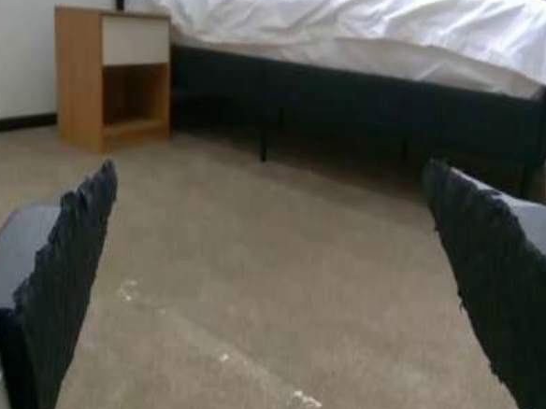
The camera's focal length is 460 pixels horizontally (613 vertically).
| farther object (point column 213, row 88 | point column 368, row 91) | Point column 213, row 88 |
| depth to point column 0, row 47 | 1.86 m |
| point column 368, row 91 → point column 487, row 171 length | 0.44 m |
